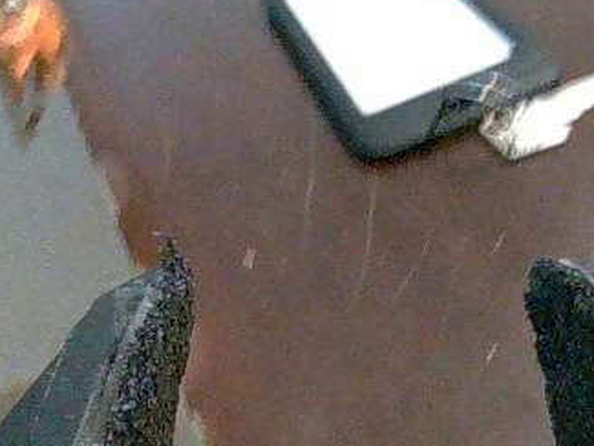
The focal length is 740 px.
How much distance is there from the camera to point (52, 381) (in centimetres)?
8.2

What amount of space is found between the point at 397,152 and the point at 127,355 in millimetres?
126

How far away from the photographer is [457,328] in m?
0.157

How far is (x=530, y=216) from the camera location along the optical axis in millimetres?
173

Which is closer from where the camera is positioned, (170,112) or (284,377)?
(284,377)

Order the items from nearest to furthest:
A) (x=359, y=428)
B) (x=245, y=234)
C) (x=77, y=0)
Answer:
(x=359, y=428) < (x=245, y=234) < (x=77, y=0)

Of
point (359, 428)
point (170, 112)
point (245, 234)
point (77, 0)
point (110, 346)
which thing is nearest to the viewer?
point (110, 346)

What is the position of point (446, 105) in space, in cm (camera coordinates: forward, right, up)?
(20.1, 4.0, 3.2)

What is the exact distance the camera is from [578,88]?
0.197m

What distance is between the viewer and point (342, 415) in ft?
0.492

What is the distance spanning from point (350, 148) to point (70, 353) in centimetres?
12.8

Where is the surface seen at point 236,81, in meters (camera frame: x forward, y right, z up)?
(0.234, -0.019, 0.045)

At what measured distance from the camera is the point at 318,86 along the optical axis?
0.718 feet

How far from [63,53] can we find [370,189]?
0.133 metres

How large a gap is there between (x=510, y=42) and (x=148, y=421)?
16.8 centimetres

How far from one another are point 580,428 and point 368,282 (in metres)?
0.080

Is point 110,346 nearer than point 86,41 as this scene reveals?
Yes

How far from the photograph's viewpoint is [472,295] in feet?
0.531

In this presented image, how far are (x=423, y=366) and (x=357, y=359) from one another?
0.046 feet

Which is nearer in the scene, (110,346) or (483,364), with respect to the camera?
(110,346)

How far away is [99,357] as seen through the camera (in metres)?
0.084

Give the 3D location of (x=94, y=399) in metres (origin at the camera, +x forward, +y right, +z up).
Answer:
(0.077, -0.021, -0.018)

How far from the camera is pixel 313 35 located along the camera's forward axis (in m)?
0.234
